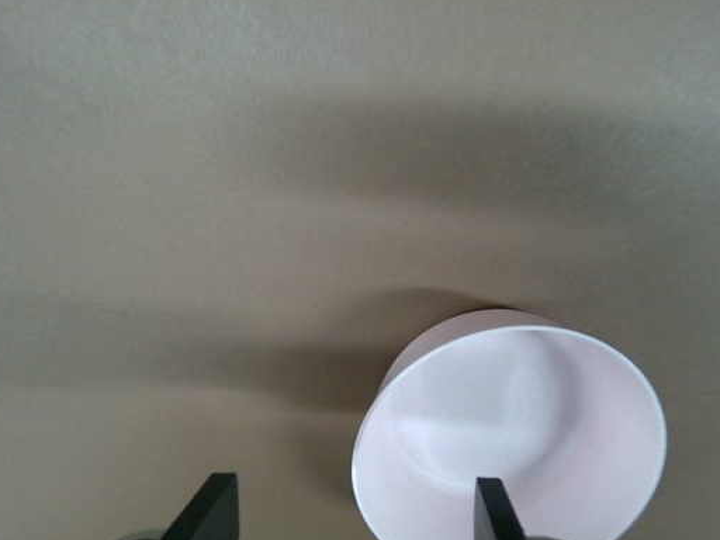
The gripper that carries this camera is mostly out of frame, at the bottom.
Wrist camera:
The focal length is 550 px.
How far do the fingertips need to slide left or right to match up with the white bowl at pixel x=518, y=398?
Taken left-right from the claw, the white bowl at pixel x=518, y=398 is located 69 millimeters to the right.
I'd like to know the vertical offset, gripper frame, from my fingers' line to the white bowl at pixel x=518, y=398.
In the end effector frame, the vertical misalignment between the approach axis and the white bowl at pixel x=518, y=398 is 16 millimeters up.
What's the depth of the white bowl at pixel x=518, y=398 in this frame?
The white bowl at pixel x=518, y=398 is at a depth of 251 millimeters.
